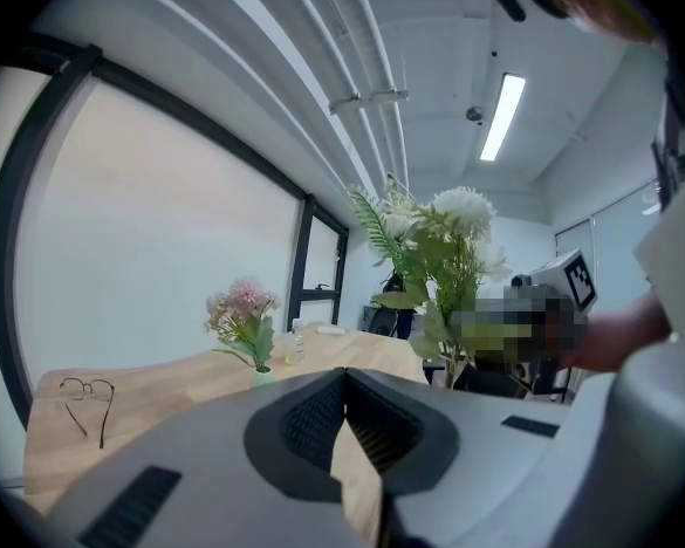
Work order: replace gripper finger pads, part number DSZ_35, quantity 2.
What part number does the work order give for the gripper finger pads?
The part number given is DSZ_35.

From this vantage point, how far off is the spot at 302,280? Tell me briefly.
Roughly 149.6 centimeters.

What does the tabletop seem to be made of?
Light-coloured wood

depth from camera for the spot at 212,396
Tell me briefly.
I'd estimate 32.0 centimeters.

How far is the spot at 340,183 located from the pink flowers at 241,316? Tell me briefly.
Roughly 141.9 centimeters.

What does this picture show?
A gripper is held over a wooden table in a bright room, with artificial-looking flowers, a pair of glasses and a small clear bottle in view.

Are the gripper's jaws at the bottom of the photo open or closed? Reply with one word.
Closed

